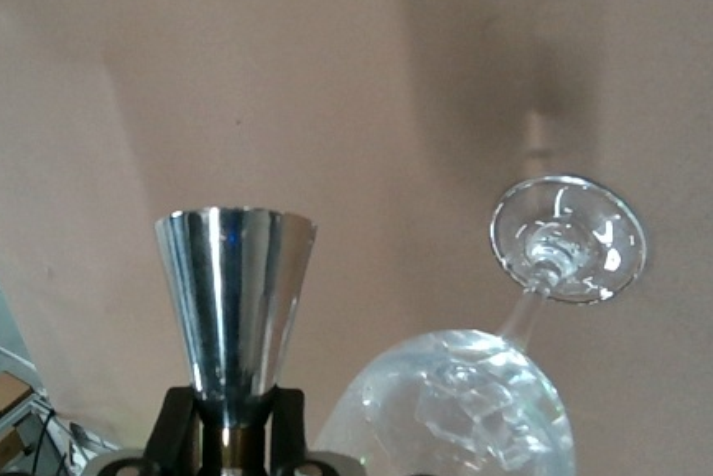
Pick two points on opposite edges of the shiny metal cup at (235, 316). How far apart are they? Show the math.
Physical size: about 4.9 cm
Endpoints: (235, 210), (235, 427)
Size in the image = 427 - 210 = 217 px
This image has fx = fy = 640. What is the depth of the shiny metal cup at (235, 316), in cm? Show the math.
Distance = focal length * physical size / size in the image = 640 * 4.9 / 217 = 14.5 cm
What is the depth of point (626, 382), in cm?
31.9
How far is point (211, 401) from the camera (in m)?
0.144
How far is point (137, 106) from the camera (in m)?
0.441
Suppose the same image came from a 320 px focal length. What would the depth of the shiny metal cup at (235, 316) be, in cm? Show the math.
Distance = focal length * physical size / size in the image = 320 * 4.9 / 217 = 7.2 cm
